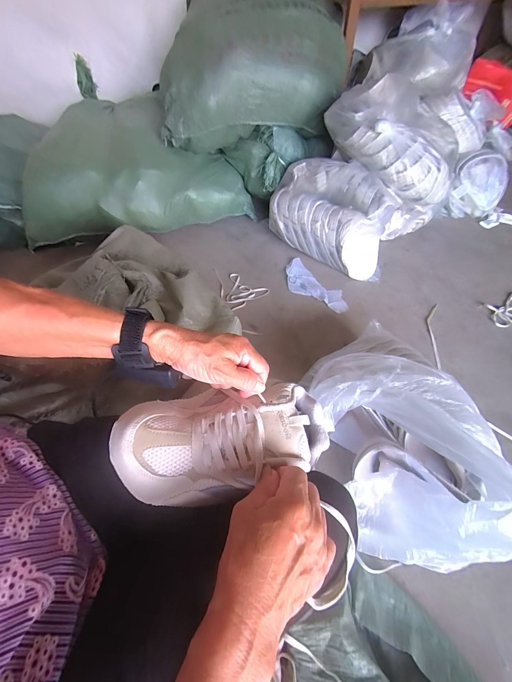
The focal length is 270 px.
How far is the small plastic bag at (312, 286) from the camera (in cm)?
96.4
